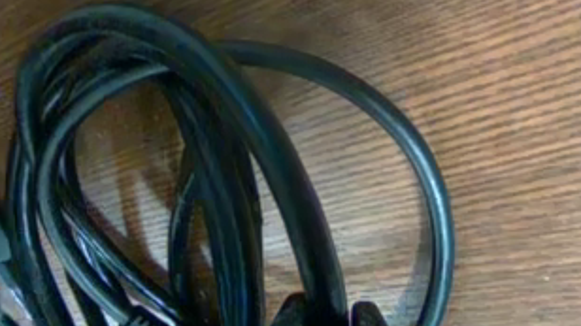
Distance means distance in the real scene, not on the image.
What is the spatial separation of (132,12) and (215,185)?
1.72 inches

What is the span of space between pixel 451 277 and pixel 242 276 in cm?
5.1

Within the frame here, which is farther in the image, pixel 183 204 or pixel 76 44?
pixel 183 204

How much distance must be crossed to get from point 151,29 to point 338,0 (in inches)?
1.79

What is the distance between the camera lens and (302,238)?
100 millimetres

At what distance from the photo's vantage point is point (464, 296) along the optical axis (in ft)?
0.505

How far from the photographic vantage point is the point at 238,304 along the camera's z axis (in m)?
0.153

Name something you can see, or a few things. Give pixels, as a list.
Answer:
- cables (215, 157)

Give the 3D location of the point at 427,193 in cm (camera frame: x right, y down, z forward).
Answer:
(3.2, 0.7, 14.3)

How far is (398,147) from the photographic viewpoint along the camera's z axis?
0.147m

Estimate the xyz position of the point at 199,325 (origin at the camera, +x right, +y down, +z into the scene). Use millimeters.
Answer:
(-27, 48, 189)

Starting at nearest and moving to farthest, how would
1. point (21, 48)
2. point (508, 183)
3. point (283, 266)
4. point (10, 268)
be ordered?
point (508, 183)
point (283, 266)
point (21, 48)
point (10, 268)

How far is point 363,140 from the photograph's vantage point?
151 mm

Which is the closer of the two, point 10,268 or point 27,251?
point 27,251

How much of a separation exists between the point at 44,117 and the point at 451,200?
110 millimetres

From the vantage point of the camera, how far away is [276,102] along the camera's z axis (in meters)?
0.159

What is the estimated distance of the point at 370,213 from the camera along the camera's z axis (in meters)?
0.158

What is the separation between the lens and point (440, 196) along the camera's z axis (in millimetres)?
142
